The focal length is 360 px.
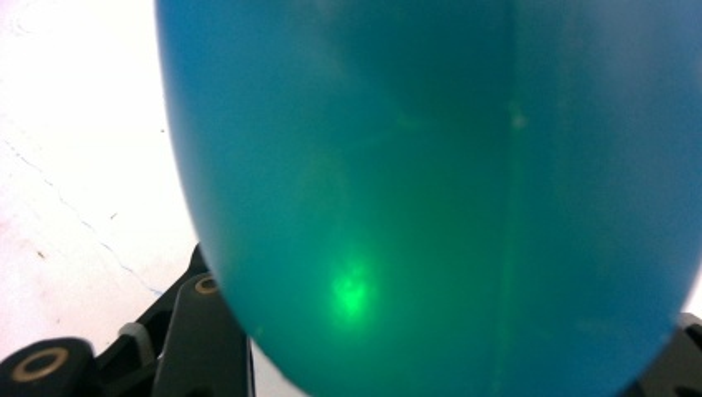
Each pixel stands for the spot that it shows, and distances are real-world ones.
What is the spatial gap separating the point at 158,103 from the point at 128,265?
0.110 metres

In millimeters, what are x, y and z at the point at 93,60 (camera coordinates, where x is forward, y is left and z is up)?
(259, 186, 100)

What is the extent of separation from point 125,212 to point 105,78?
0.373 feet

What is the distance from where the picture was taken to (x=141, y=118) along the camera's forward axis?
231 mm

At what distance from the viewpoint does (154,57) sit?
256mm

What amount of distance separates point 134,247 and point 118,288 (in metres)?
0.022

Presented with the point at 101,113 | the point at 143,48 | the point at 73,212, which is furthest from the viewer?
the point at 143,48

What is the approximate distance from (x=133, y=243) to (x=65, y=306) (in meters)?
0.042

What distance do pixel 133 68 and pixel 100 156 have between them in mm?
75

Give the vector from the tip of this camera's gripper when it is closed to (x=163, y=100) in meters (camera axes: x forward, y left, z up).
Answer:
(0.124, 0.132, 0.071)

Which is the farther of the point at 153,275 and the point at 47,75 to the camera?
the point at 47,75

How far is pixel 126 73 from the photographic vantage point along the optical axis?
0.824 feet

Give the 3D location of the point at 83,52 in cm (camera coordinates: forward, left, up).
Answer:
(26.4, 19.7, 10.8)

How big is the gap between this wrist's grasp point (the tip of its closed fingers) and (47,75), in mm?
281

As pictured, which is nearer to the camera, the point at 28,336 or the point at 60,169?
the point at 28,336

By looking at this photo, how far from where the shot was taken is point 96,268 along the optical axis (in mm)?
186

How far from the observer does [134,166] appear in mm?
214

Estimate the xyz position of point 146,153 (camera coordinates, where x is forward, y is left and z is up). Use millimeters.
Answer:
(218, 124, 28)

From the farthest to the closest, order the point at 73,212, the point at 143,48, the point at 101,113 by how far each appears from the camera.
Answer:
the point at 143,48 > the point at 101,113 > the point at 73,212

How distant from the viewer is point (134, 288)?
7.15 inches

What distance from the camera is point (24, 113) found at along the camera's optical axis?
237 mm

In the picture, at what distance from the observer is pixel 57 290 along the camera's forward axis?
0.595 ft

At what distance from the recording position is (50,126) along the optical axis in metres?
0.231

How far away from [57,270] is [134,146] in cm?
8.1

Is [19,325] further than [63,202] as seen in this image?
No

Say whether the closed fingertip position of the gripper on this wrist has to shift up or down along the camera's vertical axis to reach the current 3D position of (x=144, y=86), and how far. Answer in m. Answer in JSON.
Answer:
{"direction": "up", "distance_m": 0.083}
